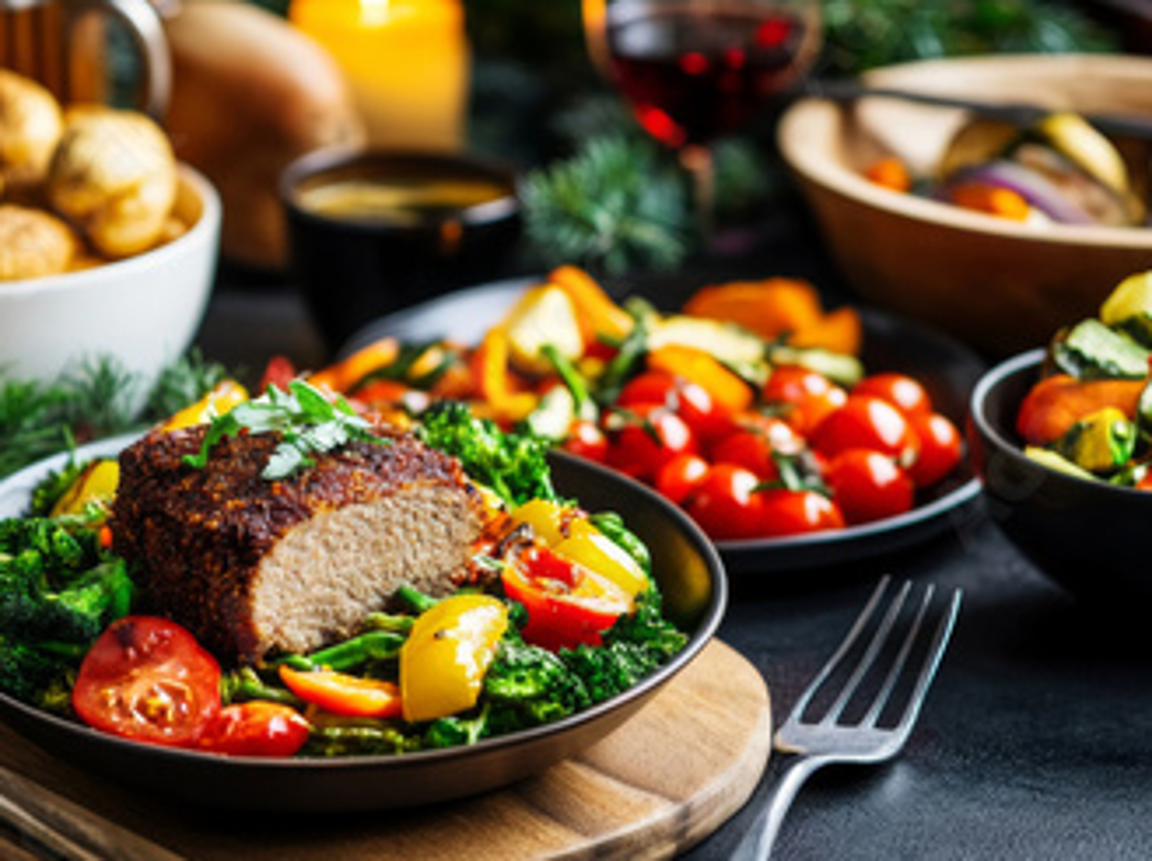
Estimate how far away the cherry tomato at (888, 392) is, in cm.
249.4
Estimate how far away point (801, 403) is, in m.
2.502
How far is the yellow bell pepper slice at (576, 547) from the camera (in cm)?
192.0
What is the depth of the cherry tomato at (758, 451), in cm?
235.5
